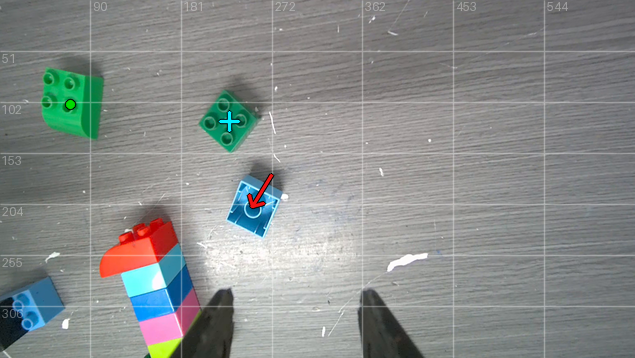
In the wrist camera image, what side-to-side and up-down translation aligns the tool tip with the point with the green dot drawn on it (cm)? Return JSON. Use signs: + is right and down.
{"right_cm": -17.3, "down_cm": -2.1}
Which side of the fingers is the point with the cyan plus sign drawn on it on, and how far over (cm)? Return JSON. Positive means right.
{"right_cm": -5.4}
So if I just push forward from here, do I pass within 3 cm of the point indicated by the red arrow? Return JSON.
{"estimate": false}
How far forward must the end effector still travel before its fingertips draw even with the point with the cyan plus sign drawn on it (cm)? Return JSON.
{"estimate_cm": 12.6}
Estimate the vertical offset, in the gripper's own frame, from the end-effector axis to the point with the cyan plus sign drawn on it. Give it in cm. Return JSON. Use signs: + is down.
{"down_cm": -1.2}
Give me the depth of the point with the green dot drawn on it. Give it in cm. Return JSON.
{"estimate_cm": 20.5}
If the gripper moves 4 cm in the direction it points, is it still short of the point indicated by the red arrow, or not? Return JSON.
{"estimate": true}
